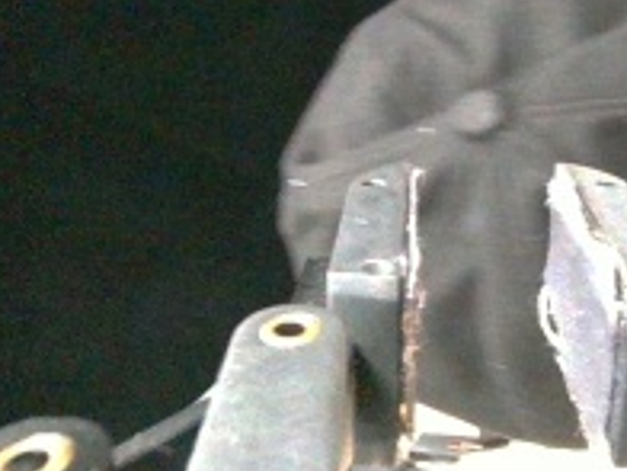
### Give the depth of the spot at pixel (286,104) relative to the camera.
The spot at pixel (286,104) sits about 1.32 metres away.

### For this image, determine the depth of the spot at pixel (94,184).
The depth is 1.26 metres.

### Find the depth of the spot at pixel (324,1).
About 1.26 metres from the camera.

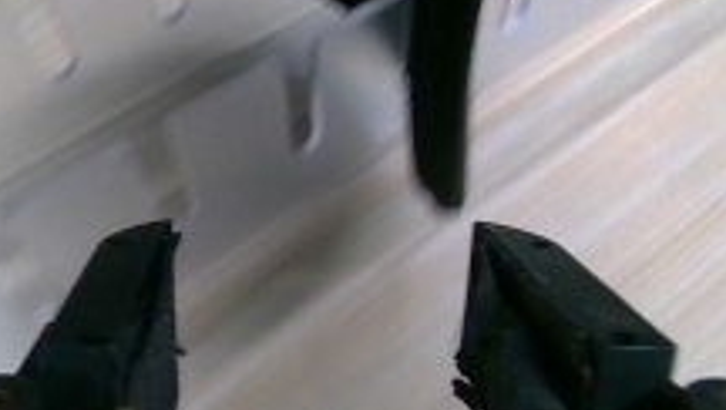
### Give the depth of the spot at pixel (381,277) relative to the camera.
The spot at pixel (381,277) sits about 0.22 metres away.

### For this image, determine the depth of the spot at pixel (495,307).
The depth is 0.10 metres.

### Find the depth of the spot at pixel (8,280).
About 0.12 metres from the camera.

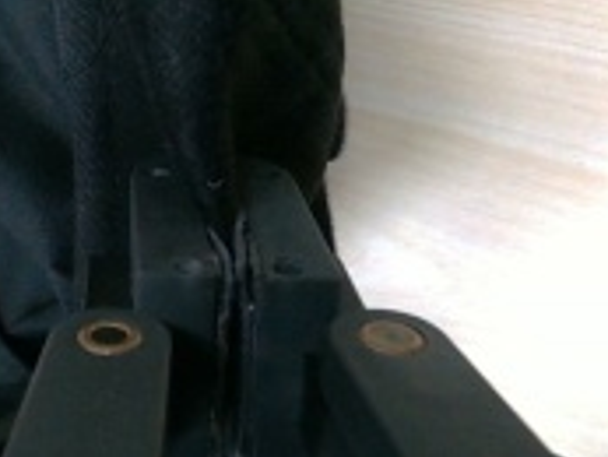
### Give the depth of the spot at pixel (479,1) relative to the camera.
The spot at pixel (479,1) sits about 0.25 metres away.

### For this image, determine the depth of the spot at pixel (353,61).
The depth is 0.26 metres.

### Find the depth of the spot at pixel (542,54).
About 0.25 metres from the camera.

